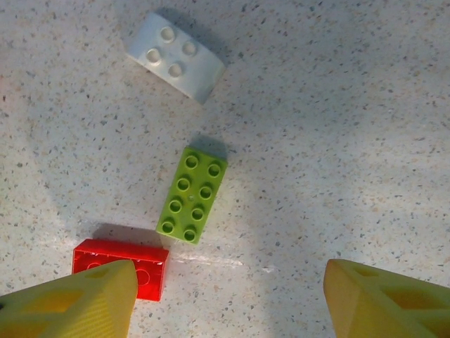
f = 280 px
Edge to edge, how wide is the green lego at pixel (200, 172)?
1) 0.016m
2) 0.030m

2

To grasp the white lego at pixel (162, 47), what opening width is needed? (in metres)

0.032m

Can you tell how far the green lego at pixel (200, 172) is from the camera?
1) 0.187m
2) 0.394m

1

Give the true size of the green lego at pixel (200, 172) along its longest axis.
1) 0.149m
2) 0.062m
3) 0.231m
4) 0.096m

2

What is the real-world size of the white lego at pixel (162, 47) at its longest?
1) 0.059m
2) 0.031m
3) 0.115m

1

